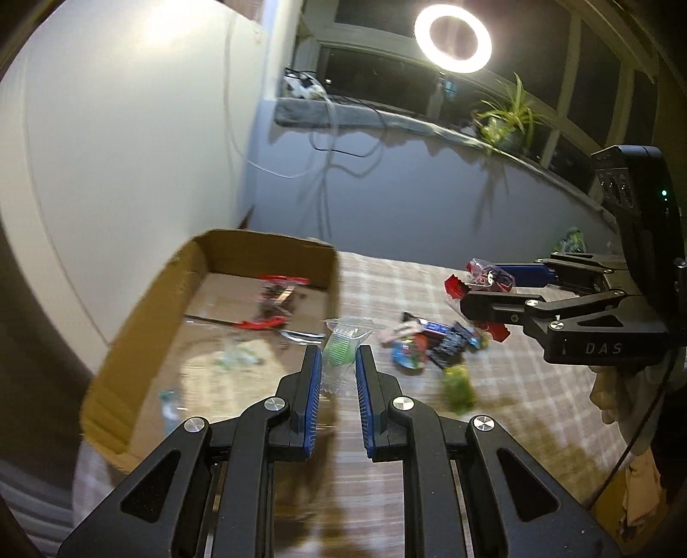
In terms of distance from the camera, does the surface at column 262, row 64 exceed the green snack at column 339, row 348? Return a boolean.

True

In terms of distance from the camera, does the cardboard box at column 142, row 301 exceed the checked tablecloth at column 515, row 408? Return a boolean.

False

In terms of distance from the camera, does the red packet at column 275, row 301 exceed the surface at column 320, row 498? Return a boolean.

True

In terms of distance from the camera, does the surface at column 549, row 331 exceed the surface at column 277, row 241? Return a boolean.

False

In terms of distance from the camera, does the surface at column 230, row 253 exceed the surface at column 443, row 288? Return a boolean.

False

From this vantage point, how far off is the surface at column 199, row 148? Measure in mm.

346 millimetres.

